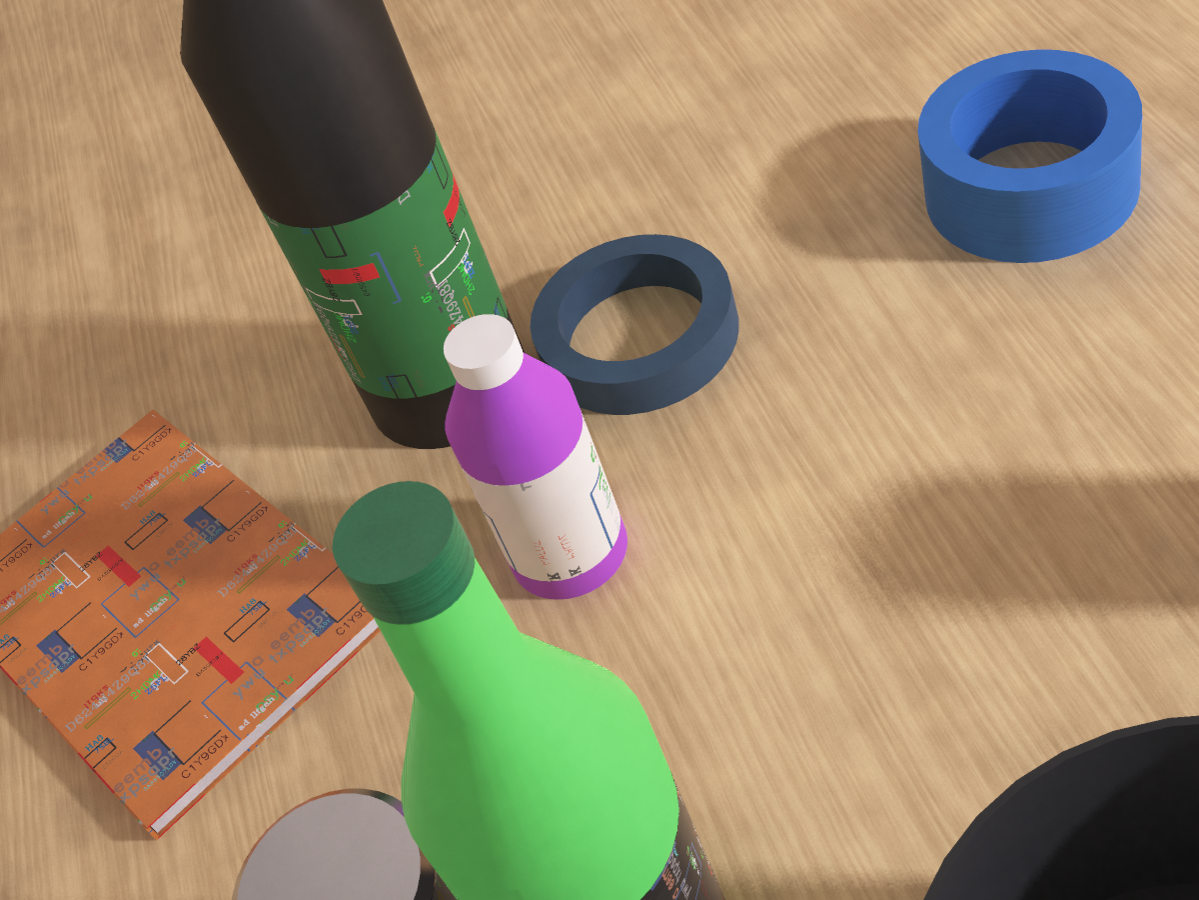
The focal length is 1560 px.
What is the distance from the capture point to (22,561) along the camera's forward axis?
31.71 inches

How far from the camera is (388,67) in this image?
0.658 meters

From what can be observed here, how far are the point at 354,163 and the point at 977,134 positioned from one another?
0.349 m

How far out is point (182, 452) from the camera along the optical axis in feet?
2.718

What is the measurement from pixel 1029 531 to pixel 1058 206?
0.567 ft

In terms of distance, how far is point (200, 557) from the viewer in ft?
2.550

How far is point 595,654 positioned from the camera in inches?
27.46

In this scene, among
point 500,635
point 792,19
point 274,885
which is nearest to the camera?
point 500,635

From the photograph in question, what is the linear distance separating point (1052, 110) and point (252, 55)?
0.425 metres

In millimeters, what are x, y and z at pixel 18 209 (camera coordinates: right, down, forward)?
(-384, -159, 1031)

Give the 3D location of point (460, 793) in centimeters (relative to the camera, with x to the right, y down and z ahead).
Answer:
(-3.7, 9.2, 41.7)

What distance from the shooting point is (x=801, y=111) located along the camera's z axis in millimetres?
902

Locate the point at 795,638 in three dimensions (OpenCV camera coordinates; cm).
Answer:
(8.5, 8.2, 67.8)

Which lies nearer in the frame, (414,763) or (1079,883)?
(414,763)

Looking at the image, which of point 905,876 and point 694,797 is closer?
point 905,876

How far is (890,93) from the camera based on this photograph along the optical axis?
89.4 cm

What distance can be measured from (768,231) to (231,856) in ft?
1.384

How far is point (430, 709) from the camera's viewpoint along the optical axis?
0.404 metres

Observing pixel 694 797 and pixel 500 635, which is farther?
pixel 694 797

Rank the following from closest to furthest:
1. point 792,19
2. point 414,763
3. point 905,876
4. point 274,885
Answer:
point 414,763 → point 274,885 → point 905,876 → point 792,19

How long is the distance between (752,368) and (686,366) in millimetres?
38

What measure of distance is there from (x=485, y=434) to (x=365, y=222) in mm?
118

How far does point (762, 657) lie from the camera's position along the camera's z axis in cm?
67.5
